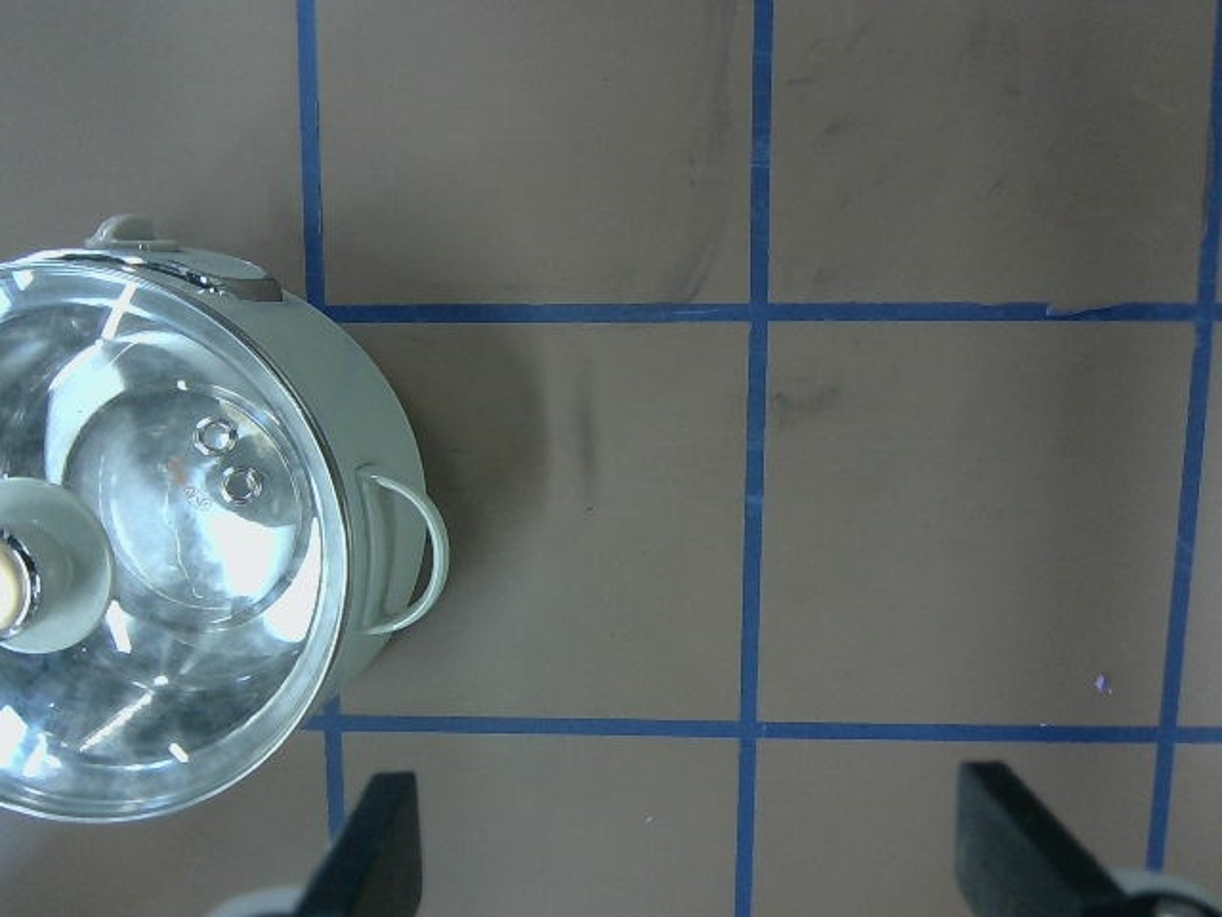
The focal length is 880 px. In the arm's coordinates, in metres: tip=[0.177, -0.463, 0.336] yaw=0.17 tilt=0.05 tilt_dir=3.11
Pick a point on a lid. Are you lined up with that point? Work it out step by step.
Lid: pixel (176, 558)
Where the gripper would land: (669, 512)
Offset right in the picture ≈ -0.251 m
Offset up in the picture ≈ -0.012 m
Picture right, in the arm's axes = (cos(yaw), sin(yaw)) = (cos(0.17), sin(0.17)) = (0.986, 0.169)
Picture up, in the arm's axes = (-sin(yaw), cos(yaw)) = (-0.169, 0.986)
Move = offset right × picture right + offset up × picture up = -0.251 × (0.986, 0.169) + (-0.012) × (-0.169, 0.986) = (-0.245, -0.054) m
New position = tip + move = (0.177, -0.463) + (-0.245, -0.054) = (-0.068, -0.517) m
Length of the move = √((-0.245)² + (-0.054)²) = 0.251 m
Lined up (within 0.02 m)? 0.251 ≥ 0.02, so no
